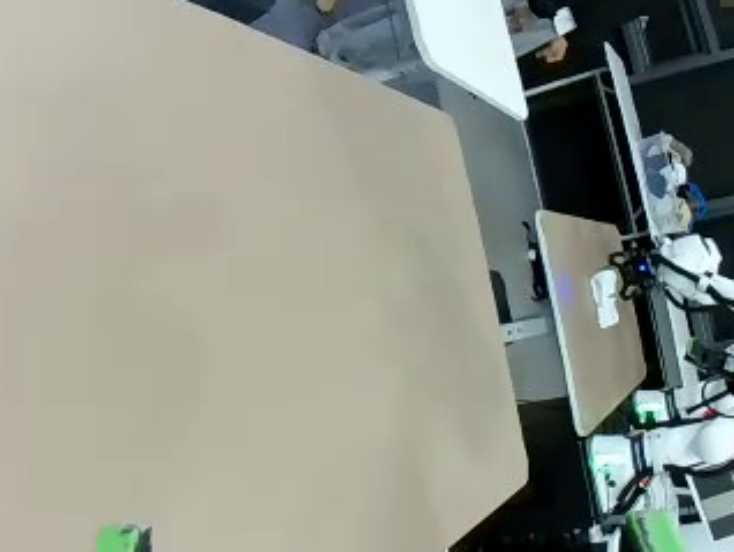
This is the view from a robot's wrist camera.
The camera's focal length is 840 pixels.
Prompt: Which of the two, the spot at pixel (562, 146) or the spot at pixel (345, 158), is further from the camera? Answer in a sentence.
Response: It would be the spot at pixel (562, 146).

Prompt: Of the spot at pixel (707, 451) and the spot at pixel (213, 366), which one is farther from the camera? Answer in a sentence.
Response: The spot at pixel (707, 451) is more distant.

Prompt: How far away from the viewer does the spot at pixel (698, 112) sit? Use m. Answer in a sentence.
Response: It's 4.40 m away.

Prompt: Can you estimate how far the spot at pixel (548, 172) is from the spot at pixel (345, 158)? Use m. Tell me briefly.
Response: Somewhere around 3.50 m.

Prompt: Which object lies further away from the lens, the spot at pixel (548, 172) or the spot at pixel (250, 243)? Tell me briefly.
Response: the spot at pixel (548, 172)

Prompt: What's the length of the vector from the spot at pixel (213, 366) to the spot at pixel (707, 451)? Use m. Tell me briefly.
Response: Best guess: 1.73 m.

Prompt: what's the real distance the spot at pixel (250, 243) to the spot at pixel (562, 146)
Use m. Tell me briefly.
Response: roughly 3.74 m

